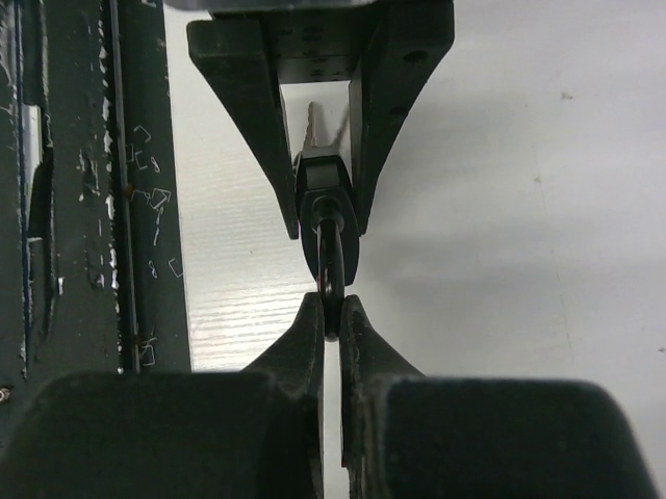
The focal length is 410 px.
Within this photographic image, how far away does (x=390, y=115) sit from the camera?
157 millimetres

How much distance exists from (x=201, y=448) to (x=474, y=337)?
24.6cm

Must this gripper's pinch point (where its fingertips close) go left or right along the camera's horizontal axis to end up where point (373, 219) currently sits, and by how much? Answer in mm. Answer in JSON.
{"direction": "right", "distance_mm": 24}

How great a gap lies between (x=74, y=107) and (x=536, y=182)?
0.319m

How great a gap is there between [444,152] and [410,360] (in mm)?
137

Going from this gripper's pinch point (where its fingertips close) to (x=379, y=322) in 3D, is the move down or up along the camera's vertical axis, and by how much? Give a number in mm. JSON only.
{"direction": "down", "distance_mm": 25}

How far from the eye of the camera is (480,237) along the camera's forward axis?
10.27 inches

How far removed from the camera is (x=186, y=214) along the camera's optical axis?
272mm

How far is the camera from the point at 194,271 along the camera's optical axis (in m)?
0.267

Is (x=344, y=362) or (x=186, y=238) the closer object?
(x=344, y=362)

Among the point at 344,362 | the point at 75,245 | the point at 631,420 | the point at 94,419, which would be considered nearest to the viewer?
the point at 94,419

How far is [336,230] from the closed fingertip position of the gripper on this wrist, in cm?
3.2

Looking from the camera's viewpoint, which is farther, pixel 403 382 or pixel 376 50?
pixel 376 50

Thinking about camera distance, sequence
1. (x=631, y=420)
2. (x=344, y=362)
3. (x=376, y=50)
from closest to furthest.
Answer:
(x=344, y=362), (x=376, y=50), (x=631, y=420)

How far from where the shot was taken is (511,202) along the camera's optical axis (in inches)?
10.33

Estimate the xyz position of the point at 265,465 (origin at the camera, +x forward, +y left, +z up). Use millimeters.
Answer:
(36, 6, -19)

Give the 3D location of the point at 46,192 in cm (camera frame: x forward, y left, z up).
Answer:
(27.5, 19.8, 4.2)

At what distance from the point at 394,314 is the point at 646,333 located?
0.513ft

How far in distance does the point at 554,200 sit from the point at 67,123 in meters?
0.334

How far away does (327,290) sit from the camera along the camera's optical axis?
0.460 ft

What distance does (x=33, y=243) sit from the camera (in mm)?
271

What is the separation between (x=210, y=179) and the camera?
0.897 feet

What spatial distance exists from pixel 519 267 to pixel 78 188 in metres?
0.298

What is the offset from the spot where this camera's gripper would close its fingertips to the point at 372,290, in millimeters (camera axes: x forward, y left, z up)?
(111, -23, -5)

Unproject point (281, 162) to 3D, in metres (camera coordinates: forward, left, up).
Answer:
(0.170, 0.023, 0.038)

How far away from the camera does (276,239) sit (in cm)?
26.7
